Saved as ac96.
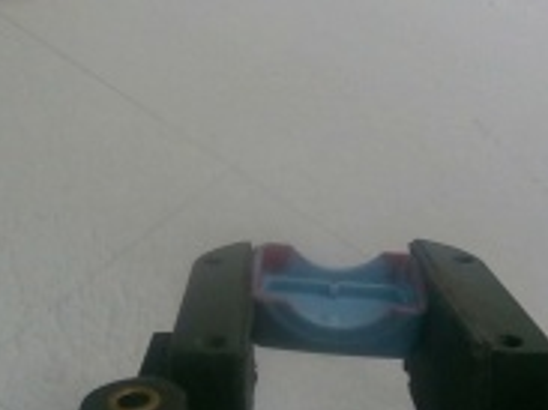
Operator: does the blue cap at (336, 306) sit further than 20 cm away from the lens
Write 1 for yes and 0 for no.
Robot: 0
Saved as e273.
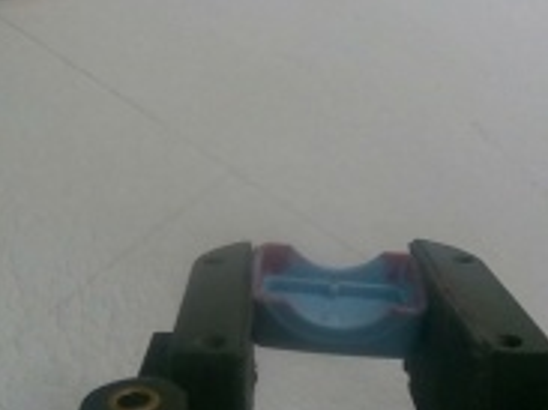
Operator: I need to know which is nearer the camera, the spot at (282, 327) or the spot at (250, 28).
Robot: the spot at (282, 327)
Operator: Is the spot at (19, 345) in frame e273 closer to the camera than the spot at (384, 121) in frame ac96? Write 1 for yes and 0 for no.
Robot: 1
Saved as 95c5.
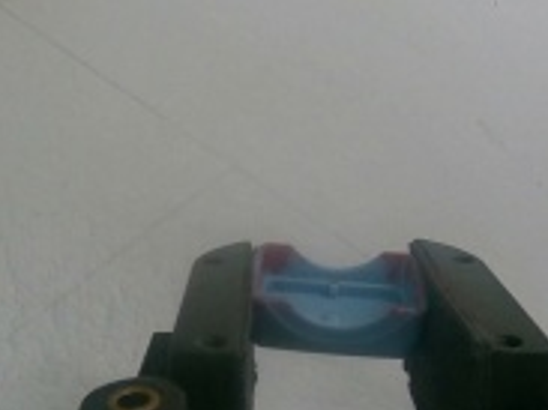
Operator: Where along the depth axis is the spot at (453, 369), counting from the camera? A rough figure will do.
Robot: 7 cm
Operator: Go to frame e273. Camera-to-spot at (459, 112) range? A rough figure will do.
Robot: 24 cm
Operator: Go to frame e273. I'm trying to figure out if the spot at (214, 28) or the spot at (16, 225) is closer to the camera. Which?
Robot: the spot at (16, 225)
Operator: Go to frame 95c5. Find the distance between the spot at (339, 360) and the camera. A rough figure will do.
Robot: 15 cm
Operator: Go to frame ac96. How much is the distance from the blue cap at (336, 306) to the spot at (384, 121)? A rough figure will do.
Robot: 15 cm
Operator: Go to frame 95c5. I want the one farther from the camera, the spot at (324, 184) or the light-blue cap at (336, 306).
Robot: the spot at (324, 184)
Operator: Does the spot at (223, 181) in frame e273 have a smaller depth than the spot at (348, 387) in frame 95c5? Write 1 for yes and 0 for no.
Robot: 0
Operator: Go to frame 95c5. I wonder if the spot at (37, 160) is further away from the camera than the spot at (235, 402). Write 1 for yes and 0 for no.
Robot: 1
